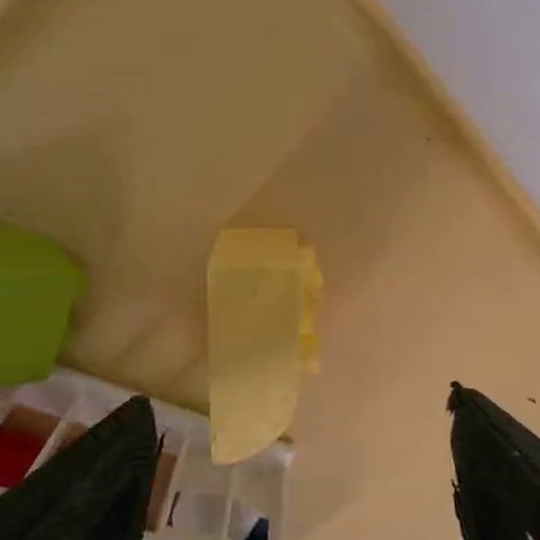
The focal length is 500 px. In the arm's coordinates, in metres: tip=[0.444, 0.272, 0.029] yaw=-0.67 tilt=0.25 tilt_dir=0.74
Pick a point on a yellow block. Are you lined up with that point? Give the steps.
Yellow block: at (253, 350)
Going straight down, the gripper lands at: (302, 373)
Gap right in the image ≈ -0.011 m
Gap up in the image ≈ 0.006 m
Image right, in the arm's axes = (cos(yaw), sin(yaw)) = (cos(-0.67), sin(-0.67)) = (0.784, -0.621)
Image up, in the arm's axes = (-sin(yaw), cos(yaw)) = (0.621, 0.784)
Move = gap right * image right + gap up * image up = -0.011 * (0.784, -0.621) + 0.006 * (0.621, 0.784) = (-0.005, 0.012) m
Target = tip + move = (0.444, 0.272) + (-0.005, 0.012) = (0.439, 0.284) m
Length of the move = sqrt((-0.005)^2 + 0.012^2) = 0.013 m
Lined up (within 0.02 m)? 0.013 < 0.02, so yes
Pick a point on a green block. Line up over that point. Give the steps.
Green block: at (1, 311)
Going straight down, the gripper lands at: (302, 373)
Gap right in the image ≈ -0.067 m
Gap up in the image ≈ 0.016 m
Image right, in the arm's axes = (cos(yaw), sin(yaw)) = (cos(-0.67), sin(-0.67)) = (0.784, -0.621)
Image up, in the arm's axes = (-sin(yaw), cos(yaw)) = (0.621, 0.784)
Move = gap right * image right + gap up * image up = -0.067 * (0.784, -0.621) + 0.016 * (0.621, 0.784) = (-0.043, 0.054) m
Target = tip + move = (0.444, 0.272) + (-0.043, 0.054) = (0.401, 0.326) m
Length of the move = sqrt((-0.043)^2 + 0.054^2) = 0.069 m
Lined up already (within 0.02 m)? 0.069 >= 0.02, so no
